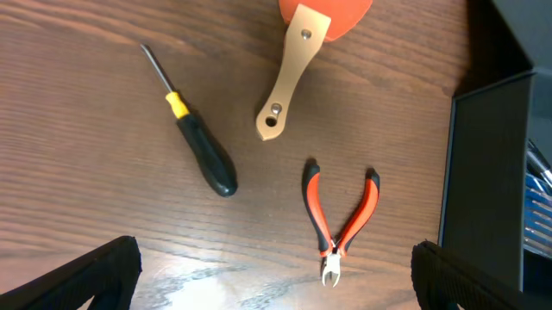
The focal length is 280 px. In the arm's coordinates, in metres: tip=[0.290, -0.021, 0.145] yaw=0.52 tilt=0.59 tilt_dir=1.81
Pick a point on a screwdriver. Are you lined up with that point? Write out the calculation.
Screwdriver: at (211, 158)
Going straight down, the gripper lands at: (245, 211)
Offset right in the picture ≈ -0.030 m
Offset up in the picture ≈ 0.045 m
Picture right, in the arm's axes = (cos(yaw), sin(yaw)) = (cos(0.52), sin(0.52)) = (0.868, 0.497)
Picture up, in the arm's axes = (-sin(yaw), cos(yaw)) = (-0.497, 0.868)
Move = offset right * picture right + offset up * picture up = -0.030 * (0.868, 0.497) + 0.045 * (-0.497, 0.868) = (-0.048, 0.024) m
Target = tip + move = (0.290, -0.021) + (-0.048, 0.024) = (0.242, 0.003) m
Length of the move = sqrt((-0.048)^2 + 0.024^2) = 0.054 m
Lined up (within 0.02 m)? 0.054 >= 0.02, so no
